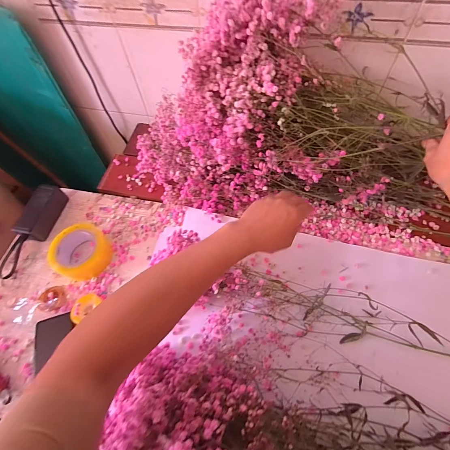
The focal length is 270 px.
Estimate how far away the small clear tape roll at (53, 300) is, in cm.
55.4
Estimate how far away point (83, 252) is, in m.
0.548
